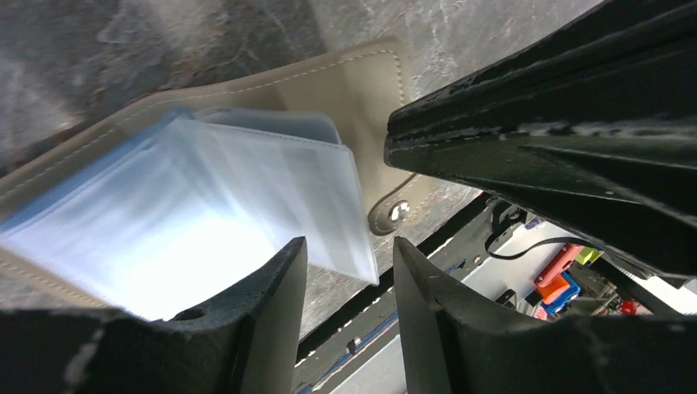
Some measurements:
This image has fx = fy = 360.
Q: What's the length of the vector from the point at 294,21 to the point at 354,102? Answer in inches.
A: 2.0 in
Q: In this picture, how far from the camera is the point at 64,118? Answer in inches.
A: 4.3 in
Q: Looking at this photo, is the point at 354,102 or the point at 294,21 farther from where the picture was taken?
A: the point at 354,102
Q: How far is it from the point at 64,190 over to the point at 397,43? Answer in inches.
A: 5.7 in
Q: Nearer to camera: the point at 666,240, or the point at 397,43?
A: the point at 666,240
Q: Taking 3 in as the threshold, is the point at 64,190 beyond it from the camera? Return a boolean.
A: true
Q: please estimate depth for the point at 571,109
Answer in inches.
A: 2.4 in
